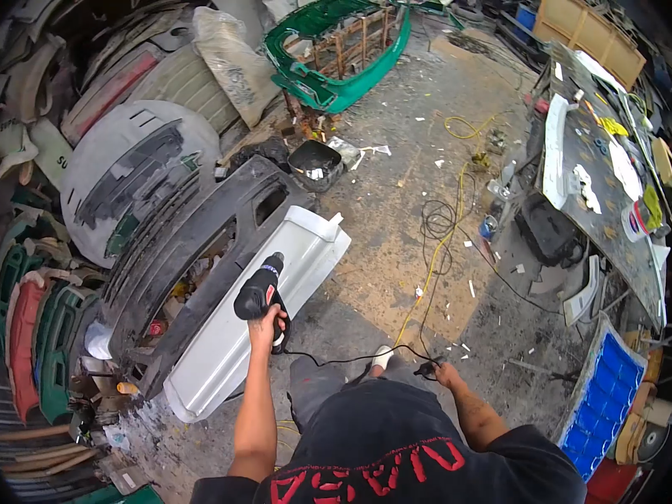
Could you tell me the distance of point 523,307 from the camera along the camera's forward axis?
1355mm

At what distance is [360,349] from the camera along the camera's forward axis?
141.7 cm

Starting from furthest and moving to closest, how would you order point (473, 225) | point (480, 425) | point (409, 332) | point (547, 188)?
point (473, 225)
point (409, 332)
point (547, 188)
point (480, 425)

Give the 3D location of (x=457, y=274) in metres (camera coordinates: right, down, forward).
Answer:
(0.767, 0.144, 1.499)

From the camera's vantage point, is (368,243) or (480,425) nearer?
(480,425)

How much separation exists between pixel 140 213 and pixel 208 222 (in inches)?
36.42

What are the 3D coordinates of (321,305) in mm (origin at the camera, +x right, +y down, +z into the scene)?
(-85, 321, 1530)

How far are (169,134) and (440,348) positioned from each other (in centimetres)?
236.0

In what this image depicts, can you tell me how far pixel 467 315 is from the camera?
1403mm

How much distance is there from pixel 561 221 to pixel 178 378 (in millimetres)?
2495

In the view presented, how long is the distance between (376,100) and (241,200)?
154.1cm

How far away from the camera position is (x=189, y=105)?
1688 mm

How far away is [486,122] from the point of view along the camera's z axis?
1877 mm

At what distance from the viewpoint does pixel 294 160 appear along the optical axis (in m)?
1.671

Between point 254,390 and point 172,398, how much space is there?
669 mm

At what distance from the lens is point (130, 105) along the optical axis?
119.1cm

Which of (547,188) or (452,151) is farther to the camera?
(452,151)

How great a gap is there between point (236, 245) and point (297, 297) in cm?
53.8

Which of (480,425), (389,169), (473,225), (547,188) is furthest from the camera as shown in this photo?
(389,169)

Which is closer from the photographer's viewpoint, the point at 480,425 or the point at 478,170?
the point at 480,425

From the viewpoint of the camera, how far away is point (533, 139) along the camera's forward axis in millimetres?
1695

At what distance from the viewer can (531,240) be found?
56.85 inches

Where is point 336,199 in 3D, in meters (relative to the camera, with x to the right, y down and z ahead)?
(0.004, -0.349, 1.707)
